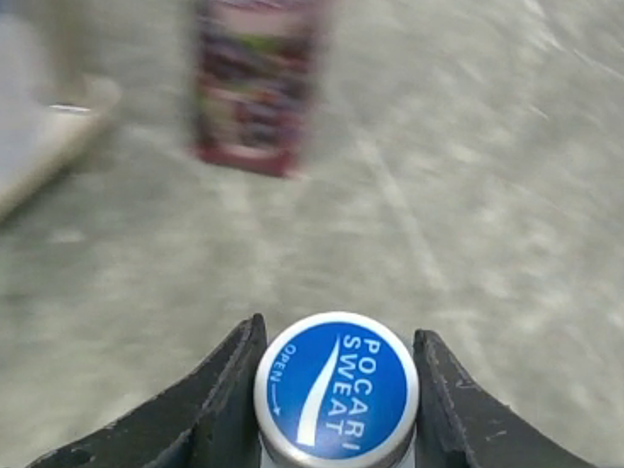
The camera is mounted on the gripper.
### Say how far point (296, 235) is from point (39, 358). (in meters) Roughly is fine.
0.17 m

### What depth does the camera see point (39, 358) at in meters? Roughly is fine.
0.38 m

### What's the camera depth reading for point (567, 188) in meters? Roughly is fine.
0.50 m

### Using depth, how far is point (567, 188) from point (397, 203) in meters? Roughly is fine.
0.14 m

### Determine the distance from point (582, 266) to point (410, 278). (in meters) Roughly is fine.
0.13 m

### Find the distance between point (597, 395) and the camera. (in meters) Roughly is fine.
0.41 m

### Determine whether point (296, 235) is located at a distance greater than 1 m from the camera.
no

